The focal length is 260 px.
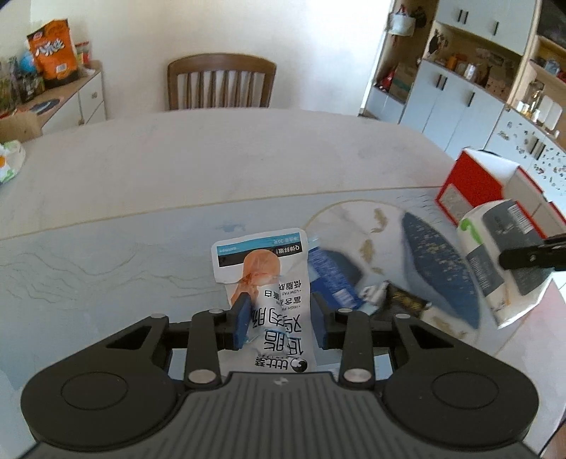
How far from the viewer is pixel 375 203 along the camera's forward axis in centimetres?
35.4

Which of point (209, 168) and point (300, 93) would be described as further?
point (300, 93)

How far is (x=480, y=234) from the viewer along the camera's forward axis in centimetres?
19.7

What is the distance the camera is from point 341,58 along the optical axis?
103.9cm

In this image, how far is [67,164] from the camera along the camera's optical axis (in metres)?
0.31

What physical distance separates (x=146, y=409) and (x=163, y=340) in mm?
37

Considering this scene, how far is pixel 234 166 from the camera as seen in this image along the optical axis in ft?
1.17

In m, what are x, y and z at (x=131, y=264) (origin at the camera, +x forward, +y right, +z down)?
(0.223, -0.142, 0.028)

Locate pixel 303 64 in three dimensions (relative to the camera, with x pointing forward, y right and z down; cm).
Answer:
(102.6, 10.8, -78.5)

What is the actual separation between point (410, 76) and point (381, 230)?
2.64 m

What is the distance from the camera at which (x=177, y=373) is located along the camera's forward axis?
6.60 inches

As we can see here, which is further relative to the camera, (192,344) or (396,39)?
(396,39)

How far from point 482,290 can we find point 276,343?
19.4 cm

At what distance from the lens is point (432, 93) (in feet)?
6.15

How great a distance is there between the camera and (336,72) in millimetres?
1092

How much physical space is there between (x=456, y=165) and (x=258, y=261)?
35.6cm

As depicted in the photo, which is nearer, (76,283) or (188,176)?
(76,283)

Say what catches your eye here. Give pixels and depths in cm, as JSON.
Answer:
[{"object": "wooden chair", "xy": [221, 83], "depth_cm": 97.6}, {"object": "white snack packet", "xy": [269, 275], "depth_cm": 16.9}, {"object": "wipes pack", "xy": [495, 247], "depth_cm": 18.3}, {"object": "red box", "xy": [471, 184], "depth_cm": 31.8}]
